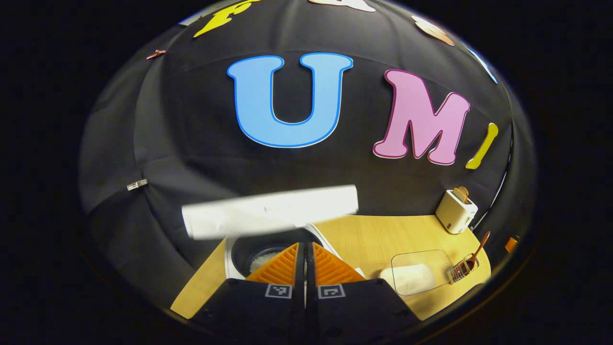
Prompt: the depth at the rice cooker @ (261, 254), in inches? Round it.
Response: The rice cooker @ (261, 254) sits about 14 inches away.

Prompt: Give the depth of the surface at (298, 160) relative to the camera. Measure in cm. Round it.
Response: Depth: 46 centimetres.

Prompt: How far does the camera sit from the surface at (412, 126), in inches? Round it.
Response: I'd estimate 13 inches.

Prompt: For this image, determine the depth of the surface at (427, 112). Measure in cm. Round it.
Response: That's 30 centimetres.

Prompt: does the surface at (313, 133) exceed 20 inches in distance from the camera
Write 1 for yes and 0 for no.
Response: 0

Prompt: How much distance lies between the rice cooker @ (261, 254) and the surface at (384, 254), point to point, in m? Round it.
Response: I'd say 0.40 metres.

